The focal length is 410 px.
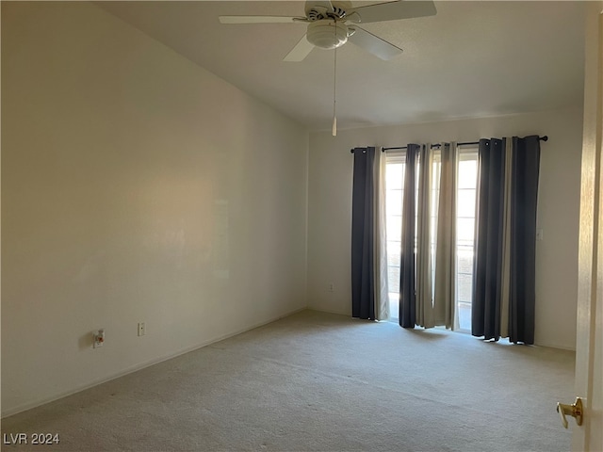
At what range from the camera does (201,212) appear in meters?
3.90

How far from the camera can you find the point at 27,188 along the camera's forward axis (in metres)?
2.54

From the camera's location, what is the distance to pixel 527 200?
427cm

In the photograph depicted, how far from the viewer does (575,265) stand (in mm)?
4137

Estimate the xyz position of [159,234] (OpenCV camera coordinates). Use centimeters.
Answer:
(-121, 7, 348)

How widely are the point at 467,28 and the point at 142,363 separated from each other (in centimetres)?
352

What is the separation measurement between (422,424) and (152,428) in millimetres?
1666

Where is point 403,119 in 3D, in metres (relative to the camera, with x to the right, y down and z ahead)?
(1.23, -1.28, 4.89)

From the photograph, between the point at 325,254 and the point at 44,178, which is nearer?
the point at 44,178

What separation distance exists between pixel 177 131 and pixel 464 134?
10.5 ft

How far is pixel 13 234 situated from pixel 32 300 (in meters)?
0.44

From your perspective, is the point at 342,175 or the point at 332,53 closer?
the point at 332,53

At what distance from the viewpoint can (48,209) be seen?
2.66m

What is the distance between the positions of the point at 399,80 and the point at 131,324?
123 inches

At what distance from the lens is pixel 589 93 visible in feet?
3.14

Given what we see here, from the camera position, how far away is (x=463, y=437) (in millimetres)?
2439

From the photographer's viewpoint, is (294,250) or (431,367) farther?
(294,250)

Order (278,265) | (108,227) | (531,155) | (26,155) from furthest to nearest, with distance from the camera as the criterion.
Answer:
(278,265), (531,155), (108,227), (26,155)

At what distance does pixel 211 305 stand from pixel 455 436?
2489mm

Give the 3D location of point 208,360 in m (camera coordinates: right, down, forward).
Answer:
(-0.82, 1.18, 3.60)

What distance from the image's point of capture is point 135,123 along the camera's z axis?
3.24 m

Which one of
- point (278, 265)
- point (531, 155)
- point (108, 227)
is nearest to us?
point (108, 227)

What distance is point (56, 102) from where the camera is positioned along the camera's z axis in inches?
106
